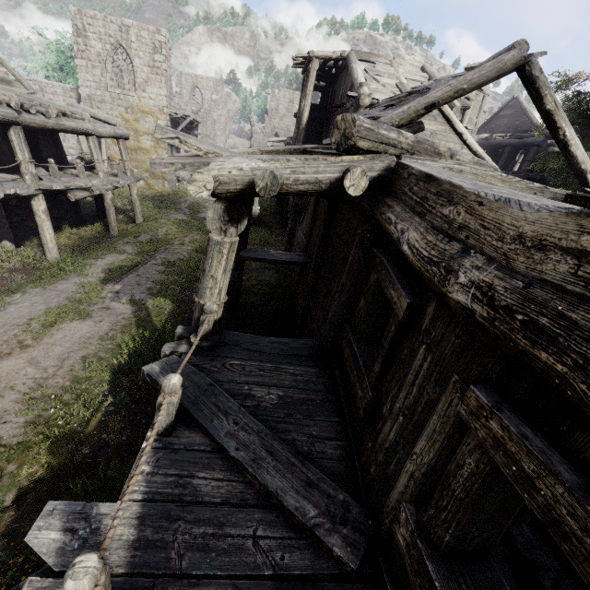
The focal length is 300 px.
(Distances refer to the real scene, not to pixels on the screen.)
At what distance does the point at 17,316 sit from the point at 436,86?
43.4ft

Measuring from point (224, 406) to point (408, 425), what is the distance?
2.20 meters

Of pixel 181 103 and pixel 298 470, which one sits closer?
pixel 298 470

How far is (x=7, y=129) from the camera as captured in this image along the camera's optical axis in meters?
9.69

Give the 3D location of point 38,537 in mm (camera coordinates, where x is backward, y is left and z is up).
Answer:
(-2395, 2084, -1972)

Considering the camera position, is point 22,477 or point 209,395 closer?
point 209,395

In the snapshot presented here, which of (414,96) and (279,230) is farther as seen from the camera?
(279,230)

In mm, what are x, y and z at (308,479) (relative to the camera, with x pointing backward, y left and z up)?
(-2949, -134, -1848)

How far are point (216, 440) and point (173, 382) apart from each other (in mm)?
846

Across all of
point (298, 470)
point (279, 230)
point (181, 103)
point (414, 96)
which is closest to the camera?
point (298, 470)

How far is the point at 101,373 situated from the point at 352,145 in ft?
22.4

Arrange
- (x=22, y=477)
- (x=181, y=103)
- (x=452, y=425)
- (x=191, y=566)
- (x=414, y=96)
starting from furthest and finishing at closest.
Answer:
(x=181, y=103), (x=414, y=96), (x=22, y=477), (x=191, y=566), (x=452, y=425)

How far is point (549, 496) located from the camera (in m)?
1.20

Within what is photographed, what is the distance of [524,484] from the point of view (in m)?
1.31

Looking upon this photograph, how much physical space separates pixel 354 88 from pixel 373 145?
14473 millimetres

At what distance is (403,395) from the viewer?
268 cm

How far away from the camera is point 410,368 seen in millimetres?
2637

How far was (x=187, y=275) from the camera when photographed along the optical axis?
11.8 m

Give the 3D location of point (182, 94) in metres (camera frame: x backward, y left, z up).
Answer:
(-42.72, 16.22, 29.04)

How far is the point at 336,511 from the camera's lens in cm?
271

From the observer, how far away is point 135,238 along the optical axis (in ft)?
47.9

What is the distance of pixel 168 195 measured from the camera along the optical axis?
82.4 ft

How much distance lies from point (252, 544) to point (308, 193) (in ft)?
12.4
